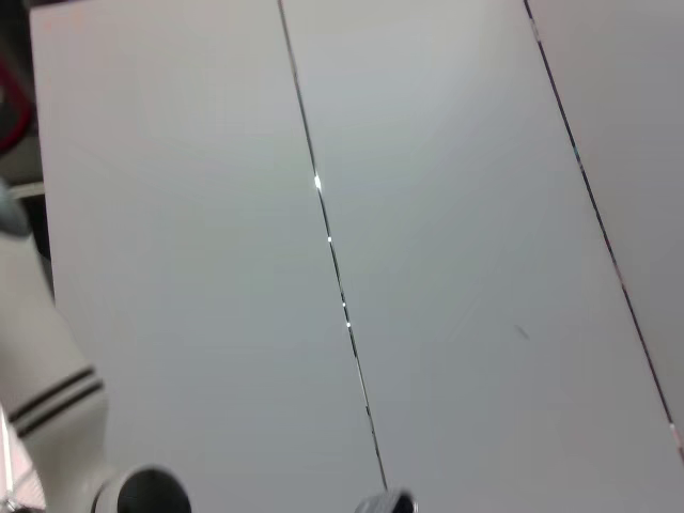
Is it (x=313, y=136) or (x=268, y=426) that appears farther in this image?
(x=313, y=136)

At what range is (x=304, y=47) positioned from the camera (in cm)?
107.2

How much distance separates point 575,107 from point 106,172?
0.75m

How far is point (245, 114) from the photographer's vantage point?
1018 mm

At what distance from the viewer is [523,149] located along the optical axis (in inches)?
41.18

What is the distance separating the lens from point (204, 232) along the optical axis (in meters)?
0.95

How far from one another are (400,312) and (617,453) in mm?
354

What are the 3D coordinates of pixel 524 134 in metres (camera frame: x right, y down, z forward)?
(0.283, -0.201, 1.054)

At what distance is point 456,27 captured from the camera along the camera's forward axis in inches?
43.66

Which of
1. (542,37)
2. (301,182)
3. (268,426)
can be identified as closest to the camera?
(268,426)

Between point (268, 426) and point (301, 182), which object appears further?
point (301, 182)

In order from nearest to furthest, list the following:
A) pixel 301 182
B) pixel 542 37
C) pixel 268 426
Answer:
pixel 268 426 < pixel 301 182 < pixel 542 37

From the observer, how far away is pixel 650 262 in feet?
3.23

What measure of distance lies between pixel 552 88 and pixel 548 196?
0.638 ft

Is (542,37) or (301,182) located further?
(542,37)

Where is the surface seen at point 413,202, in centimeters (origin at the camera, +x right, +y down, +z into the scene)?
(9.9, -8.7, 100.4)

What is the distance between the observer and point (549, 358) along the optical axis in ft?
3.09

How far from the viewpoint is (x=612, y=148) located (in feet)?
3.46

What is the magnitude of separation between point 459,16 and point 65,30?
2.114 ft

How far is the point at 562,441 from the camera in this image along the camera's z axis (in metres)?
0.90

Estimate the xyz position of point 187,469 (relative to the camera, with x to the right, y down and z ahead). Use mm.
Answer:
(-212, 278, 856)

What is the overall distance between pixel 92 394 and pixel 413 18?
868 mm

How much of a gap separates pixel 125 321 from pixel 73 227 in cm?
16.1
